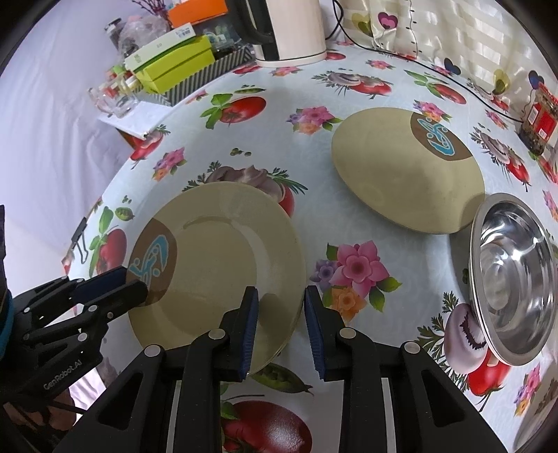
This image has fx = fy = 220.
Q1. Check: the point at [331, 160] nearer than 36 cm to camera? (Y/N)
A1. Y

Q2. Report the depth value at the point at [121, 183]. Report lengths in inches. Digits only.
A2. 10

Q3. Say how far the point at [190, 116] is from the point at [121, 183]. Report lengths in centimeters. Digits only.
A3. 15

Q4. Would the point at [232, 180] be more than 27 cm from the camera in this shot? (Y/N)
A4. N

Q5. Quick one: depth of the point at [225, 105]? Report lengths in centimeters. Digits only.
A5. 27

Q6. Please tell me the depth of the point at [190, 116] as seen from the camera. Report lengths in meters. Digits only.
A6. 0.28

